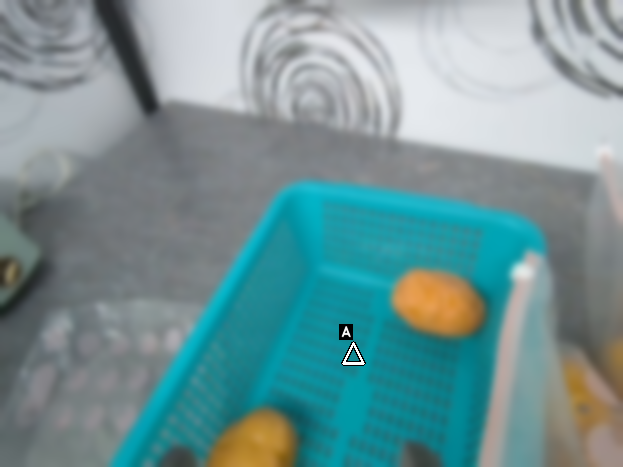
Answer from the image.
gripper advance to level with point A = 0.25 m
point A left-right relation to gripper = right
